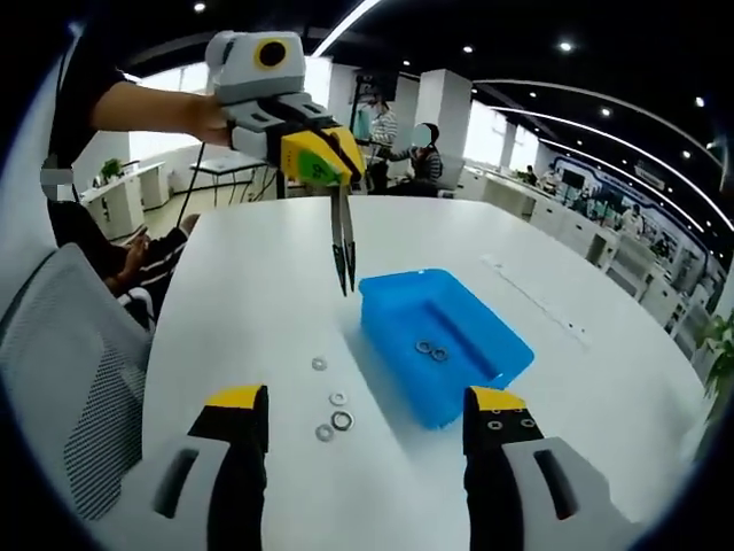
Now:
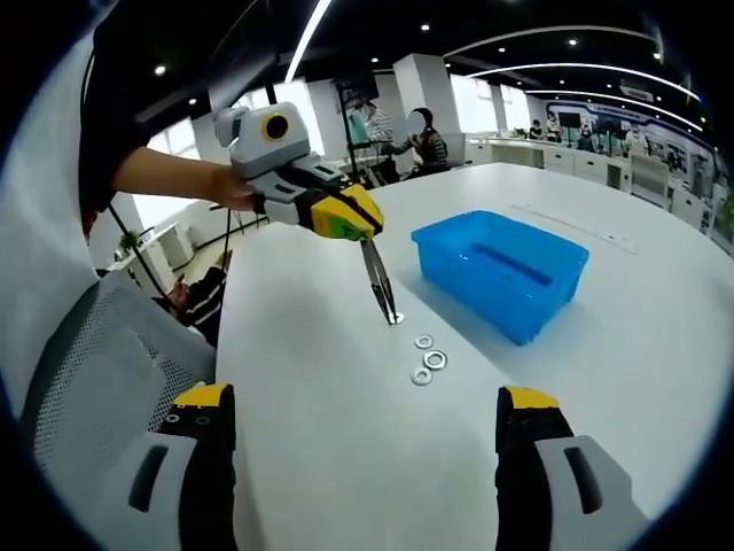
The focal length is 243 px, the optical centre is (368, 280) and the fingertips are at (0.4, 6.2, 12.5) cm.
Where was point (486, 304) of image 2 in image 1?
[409, 382]
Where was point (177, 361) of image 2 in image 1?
[115, 343]
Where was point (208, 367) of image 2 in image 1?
[142, 353]
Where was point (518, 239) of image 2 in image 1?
[470, 313]
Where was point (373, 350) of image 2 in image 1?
[290, 393]
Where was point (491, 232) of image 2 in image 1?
[444, 296]
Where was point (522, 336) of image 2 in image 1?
[434, 422]
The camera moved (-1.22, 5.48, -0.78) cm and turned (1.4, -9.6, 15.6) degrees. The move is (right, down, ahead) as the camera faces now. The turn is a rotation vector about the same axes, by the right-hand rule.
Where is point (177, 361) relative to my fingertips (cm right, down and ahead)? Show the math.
Same point in image 1: (115, 343)
Lens distortion: too large to triangulate
Estimated depth ≈ 19.0 cm
Right of the camera ≈ -20.5 cm
Down from the camera ≈ 8.7 cm
Offset = (right, down, depth) - fingertips = (-20.5, 8.7, 19.0) - (0.4, 6.2, 12.5) = (-20.9, 2.5, 6.5) cm
Is that point where the fingertips would close? no
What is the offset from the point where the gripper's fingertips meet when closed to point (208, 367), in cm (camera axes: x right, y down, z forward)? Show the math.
Same point in image 1: (142, 353)
Lens distortion: too large to triangulate
Estimated depth ≈ 22.3 cm
Right of the camera ≈ -18.5 cm
Down from the camera ≈ 10.1 cm
Offset = (right, down, depth) - fingertips = (-18.5, 10.1, 22.3) - (0.4, 6.2, 12.5) = (-18.9, 3.9, 9.8) cm
Is that point where the fingertips would close? no
